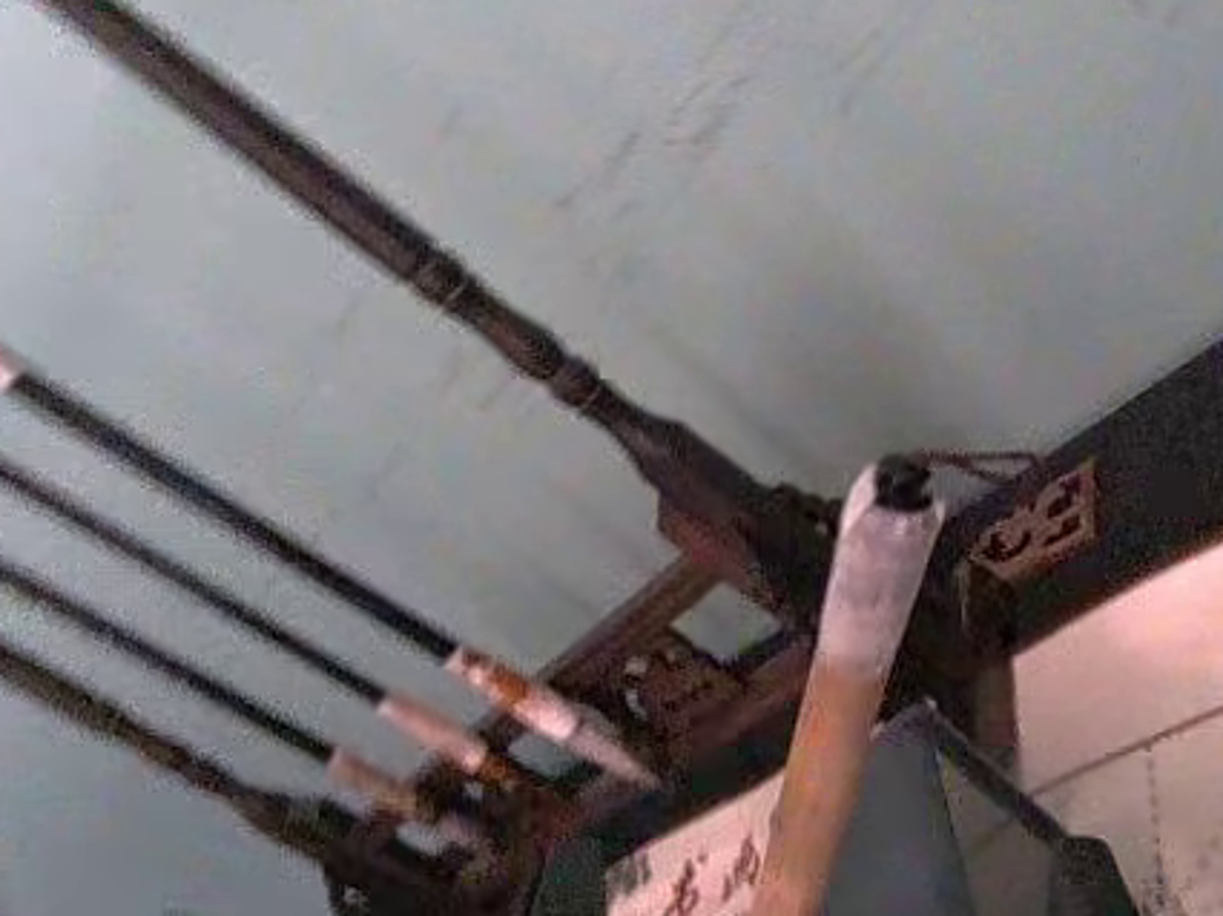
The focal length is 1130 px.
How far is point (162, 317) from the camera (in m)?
0.44
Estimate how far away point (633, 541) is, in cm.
48.4
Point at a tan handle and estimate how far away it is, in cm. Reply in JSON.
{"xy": [845, 696], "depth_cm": 18.8}
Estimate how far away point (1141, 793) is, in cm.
28.0
